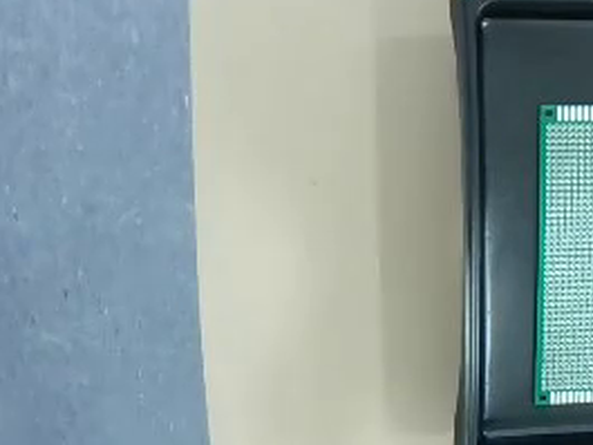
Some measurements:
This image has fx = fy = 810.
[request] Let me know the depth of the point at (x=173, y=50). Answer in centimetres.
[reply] Maybe 116.4 centimetres.
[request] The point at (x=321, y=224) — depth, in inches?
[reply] Roughly 11.9 inches.
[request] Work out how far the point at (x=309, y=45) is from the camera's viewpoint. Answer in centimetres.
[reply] Looks like 29.0 centimetres.
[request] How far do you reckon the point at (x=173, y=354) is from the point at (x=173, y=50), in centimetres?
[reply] Around 47.3 centimetres.
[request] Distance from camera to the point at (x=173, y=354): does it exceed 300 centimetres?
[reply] Nope.
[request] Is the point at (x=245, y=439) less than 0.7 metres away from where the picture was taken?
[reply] Yep.
